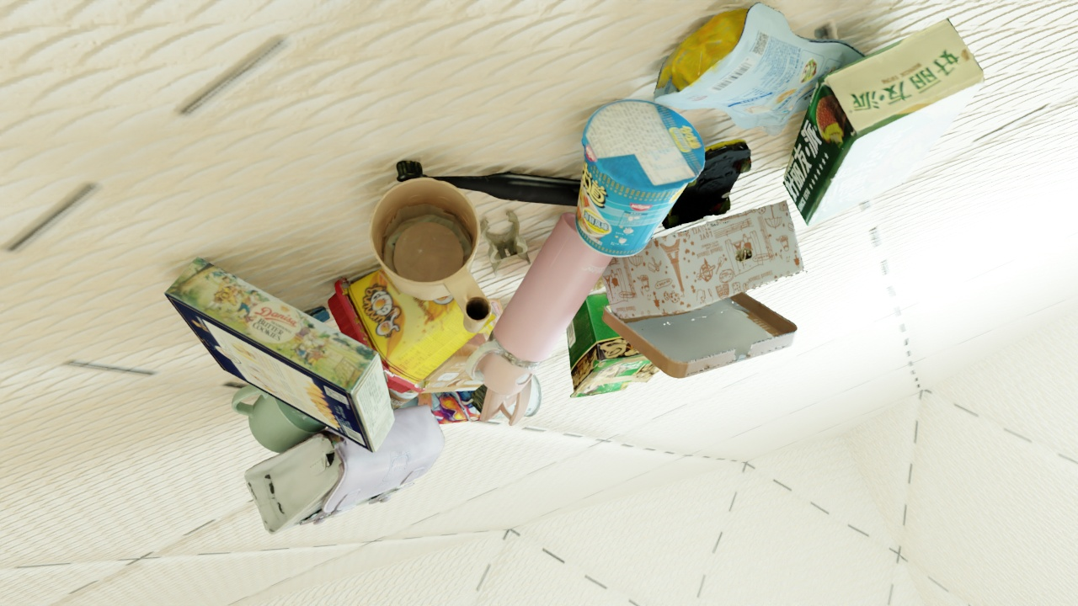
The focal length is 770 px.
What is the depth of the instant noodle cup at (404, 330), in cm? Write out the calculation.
Edge pixels: (328, 299), (481, 343)
Actual span: about 15.5 cm
Apparent span = sqrt((481 - 328)^2 + (343 - 299)^2) = 159 px
Distance = focal length * actual span / apparent span = 770 * 15.5 / 159 = 75.1 cm
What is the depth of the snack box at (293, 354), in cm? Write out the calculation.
Edge pixels: (167, 289), (393, 413)
Actual span: about 23.3 cm
Apparent span = sqrt((393 - 167)^2 + (413 - 289)^2) = 258 px
Distance = focal length * actual span / apparent span = 770 * 23.3 / 258 = 69.5 cm
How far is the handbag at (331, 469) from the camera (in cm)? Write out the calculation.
Edge pixels: (254, 500), (444, 436)
Actual span: about 23.9 cm
Apparent span = sqrt((444 - 254)^2 + (500 - 436)^2) = 200 px
Distance = focal length * actual span / apparent span = 770 * 23.9 / 200 = 92.0 cm
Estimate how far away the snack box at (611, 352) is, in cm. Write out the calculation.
Edge pixels: (604, 292), (604, 394)
Actual span: about 13.2 cm
Apparent span = 394 - 292 = 102 px
Distance = focal length * actual span / apparent span = 770 * 13.2 / 102 = 99.6 cm
